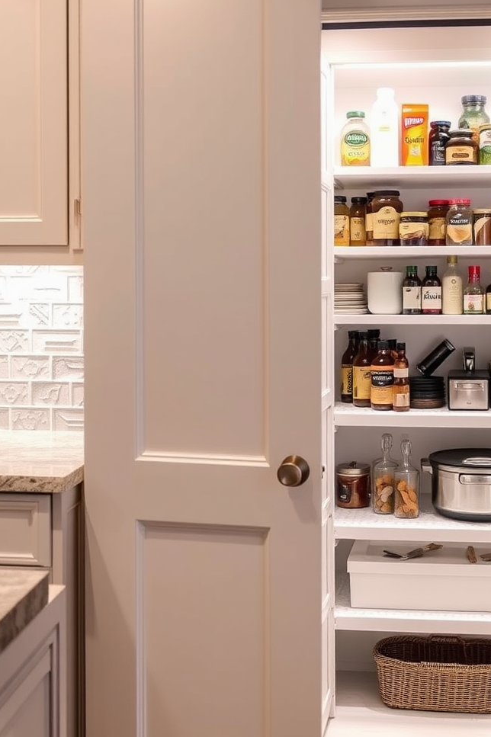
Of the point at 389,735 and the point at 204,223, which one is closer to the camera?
the point at 204,223

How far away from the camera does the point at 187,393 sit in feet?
7.02

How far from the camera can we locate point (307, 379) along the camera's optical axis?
6.75ft

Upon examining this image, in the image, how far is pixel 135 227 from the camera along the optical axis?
2.14m

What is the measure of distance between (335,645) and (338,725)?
33 cm

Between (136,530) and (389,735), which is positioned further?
(389,735)

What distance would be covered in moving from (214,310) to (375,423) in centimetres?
118

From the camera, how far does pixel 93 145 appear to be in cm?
215

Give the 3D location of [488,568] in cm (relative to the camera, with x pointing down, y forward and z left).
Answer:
(65, 311, -79)

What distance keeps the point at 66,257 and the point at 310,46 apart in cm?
77

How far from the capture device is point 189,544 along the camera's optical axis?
216cm

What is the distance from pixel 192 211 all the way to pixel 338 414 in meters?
1.23

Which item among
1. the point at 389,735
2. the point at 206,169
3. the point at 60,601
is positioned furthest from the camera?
the point at 389,735

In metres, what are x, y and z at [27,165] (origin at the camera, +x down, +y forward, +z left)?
(-0.49, 2.32, 0.53)

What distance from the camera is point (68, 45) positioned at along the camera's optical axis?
89.7 inches

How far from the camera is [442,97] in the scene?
131 inches

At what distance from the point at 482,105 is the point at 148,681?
6.98 feet

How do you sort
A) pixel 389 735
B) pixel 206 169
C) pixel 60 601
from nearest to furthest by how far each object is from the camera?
pixel 60 601 → pixel 206 169 → pixel 389 735

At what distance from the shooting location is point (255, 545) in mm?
2122

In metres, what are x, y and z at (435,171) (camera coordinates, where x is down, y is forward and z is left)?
(-0.64, 3.06, -0.61)

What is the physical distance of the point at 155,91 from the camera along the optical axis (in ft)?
6.93

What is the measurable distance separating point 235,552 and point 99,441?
1.30ft

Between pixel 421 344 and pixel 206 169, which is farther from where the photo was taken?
pixel 421 344
